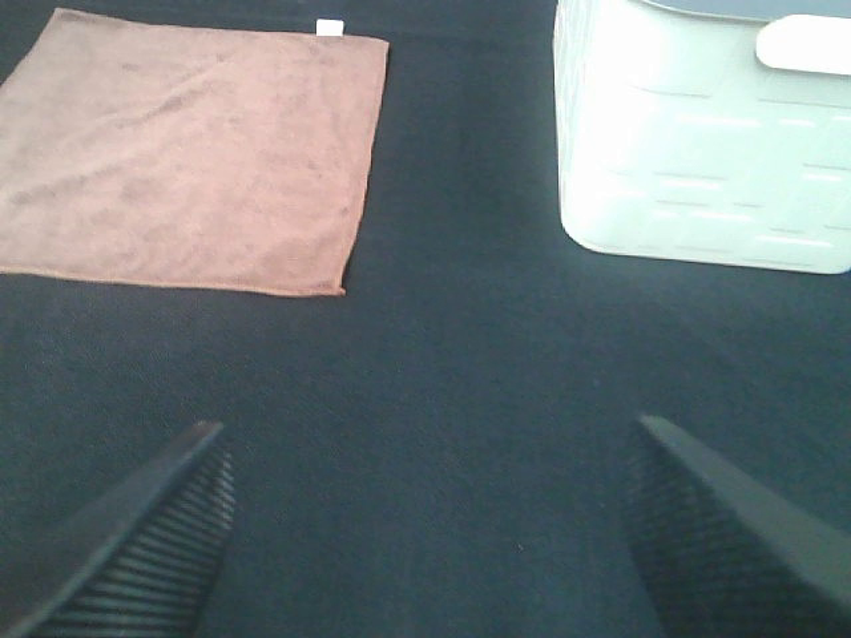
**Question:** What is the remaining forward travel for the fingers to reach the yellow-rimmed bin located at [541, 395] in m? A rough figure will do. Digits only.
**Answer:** No yellow-rimmed bin in this image

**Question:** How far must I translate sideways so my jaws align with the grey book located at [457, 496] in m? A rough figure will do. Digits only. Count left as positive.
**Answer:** Not in the image

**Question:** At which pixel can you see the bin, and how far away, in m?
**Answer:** [705, 133], 0.37m

